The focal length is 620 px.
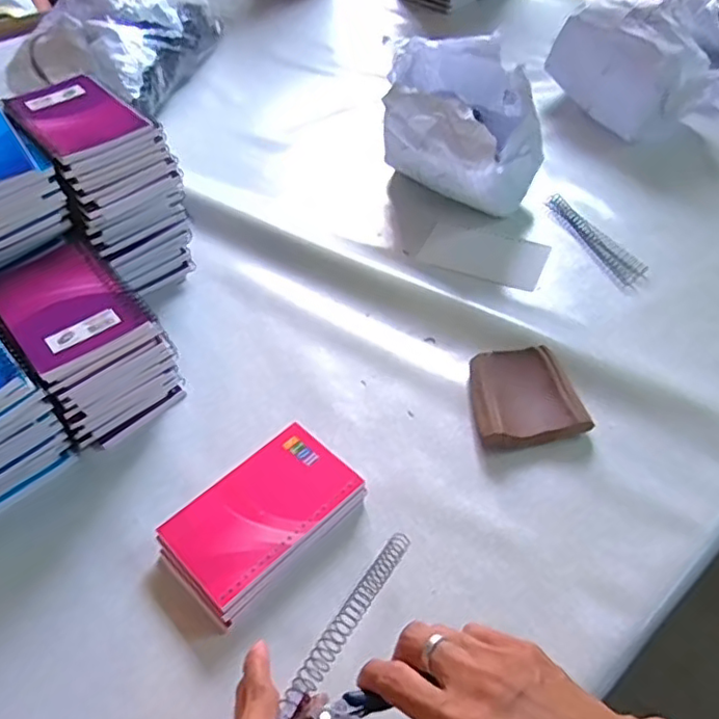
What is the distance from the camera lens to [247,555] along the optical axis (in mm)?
423

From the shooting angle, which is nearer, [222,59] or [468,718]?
[468,718]

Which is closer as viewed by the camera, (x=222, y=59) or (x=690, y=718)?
(x=222, y=59)

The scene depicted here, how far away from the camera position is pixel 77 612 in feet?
1.425

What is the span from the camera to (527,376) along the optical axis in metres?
0.519

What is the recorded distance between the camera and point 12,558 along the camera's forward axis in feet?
1.524

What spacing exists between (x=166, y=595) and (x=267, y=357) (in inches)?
8.91

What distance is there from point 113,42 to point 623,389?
767 mm

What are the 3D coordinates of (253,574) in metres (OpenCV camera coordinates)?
(-0.071, 0.144, 0.420)

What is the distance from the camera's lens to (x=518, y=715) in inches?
10.84

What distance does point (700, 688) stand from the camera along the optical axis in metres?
1.193

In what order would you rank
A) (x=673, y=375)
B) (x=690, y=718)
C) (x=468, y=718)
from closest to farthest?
1. (x=468, y=718)
2. (x=673, y=375)
3. (x=690, y=718)

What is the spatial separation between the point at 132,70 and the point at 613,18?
2.049ft

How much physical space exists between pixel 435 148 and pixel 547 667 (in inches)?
20.06

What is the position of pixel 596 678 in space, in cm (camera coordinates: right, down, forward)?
(14.8, 19.9, 38.7)

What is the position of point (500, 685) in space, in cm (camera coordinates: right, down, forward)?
(6.4, 14.9, 28.4)

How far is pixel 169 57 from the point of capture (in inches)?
35.21

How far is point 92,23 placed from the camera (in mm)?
837

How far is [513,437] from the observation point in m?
0.488

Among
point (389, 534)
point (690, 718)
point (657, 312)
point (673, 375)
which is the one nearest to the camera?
point (389, 534)

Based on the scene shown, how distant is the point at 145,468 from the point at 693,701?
1.199m

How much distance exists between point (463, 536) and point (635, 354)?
0.240m

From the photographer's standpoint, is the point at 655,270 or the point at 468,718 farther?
the point at 655,270
